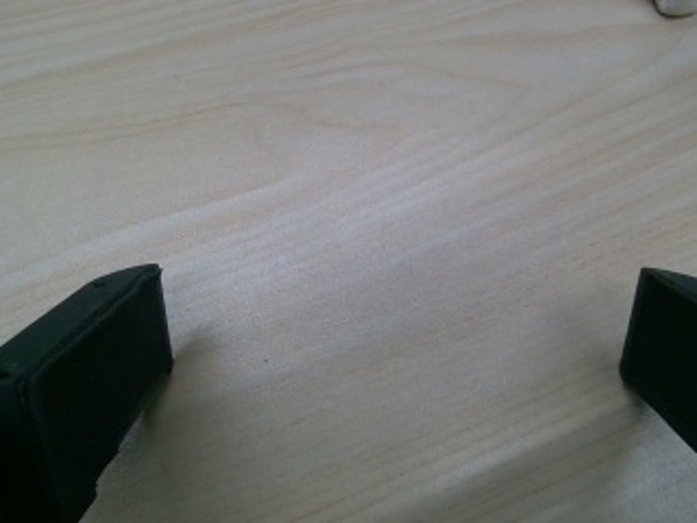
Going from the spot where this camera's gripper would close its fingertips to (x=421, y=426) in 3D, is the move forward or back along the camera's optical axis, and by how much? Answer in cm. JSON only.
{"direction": "back", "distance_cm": 1.9}

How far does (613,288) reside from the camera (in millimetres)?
107

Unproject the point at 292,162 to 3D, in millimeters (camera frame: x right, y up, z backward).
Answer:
(-14, 26, -122)

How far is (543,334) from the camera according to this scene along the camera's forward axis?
0.335 ft

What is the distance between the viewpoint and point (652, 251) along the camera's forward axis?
0.111 meters

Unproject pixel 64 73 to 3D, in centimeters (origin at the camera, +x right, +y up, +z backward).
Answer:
(-8.2, 5.4, -13.6)

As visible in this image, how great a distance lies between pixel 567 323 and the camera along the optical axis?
10.3cm

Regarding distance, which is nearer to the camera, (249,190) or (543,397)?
(543,397)

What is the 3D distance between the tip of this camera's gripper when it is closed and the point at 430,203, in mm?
24

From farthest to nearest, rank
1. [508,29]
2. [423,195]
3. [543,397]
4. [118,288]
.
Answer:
1. [508,29]
2. [423,195]
3. [543,397]
4. [118,288]

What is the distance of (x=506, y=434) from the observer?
93 mm

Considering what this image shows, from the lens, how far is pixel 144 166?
122 millimetres

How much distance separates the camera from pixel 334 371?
99 millimetres

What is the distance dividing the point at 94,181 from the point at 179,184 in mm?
22

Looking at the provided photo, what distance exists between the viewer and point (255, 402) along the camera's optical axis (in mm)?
96

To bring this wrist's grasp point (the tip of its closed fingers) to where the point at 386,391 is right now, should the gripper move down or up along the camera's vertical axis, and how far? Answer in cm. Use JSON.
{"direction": "down", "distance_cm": 1.9}

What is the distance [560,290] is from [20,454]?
0.102 m

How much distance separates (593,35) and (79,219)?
15.4 centimetres

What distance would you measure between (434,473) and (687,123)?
116mm

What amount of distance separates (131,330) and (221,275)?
35 mm

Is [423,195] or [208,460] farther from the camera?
[423,195]

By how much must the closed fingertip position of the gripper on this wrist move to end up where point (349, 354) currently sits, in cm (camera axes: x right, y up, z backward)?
(-1.0, -1.2, 1.3)

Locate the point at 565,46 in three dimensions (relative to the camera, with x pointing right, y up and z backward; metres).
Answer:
(0.065, 0.064, -0.140)

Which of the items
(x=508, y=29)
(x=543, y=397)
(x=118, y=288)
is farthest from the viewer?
(x=508, y=29)

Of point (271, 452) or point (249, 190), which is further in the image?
point (249, 190)

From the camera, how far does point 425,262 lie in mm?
110

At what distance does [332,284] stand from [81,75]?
0.322 ft
